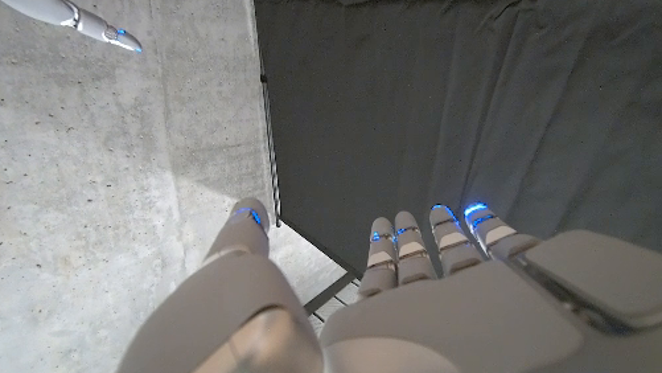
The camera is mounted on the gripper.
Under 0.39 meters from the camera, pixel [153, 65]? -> no
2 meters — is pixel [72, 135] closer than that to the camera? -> yes
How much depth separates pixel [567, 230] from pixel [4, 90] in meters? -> 0.087 meters
